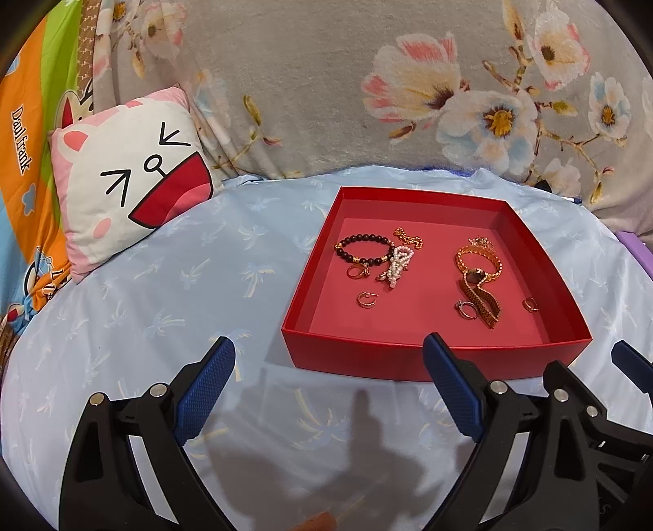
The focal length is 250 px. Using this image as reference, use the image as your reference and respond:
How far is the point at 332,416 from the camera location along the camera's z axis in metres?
0.146

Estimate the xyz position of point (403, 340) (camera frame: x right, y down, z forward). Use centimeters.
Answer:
(6.4, 6.2, 19.5)

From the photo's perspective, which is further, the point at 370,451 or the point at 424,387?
the point at 424,387

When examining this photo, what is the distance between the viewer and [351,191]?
0.330 m

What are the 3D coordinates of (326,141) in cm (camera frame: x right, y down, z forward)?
(0.0, -24.3, 45.3)

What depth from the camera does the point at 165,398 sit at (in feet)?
0.203

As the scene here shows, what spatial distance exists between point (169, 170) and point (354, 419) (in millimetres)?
471

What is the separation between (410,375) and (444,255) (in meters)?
0.171

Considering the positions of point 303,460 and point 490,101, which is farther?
point 490,101

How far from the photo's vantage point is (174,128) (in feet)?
1.243

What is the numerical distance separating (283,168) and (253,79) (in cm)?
20.7

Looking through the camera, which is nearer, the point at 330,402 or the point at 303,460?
the point at 303,460

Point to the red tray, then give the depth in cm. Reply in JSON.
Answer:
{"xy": [387, 359], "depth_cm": 14.6}

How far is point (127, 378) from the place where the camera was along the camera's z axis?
0.520ft

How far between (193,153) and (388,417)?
0.519 metres

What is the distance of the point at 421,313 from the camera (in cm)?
21.3

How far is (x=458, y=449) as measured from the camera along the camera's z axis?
0.373ft

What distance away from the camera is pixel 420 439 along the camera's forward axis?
0.126m
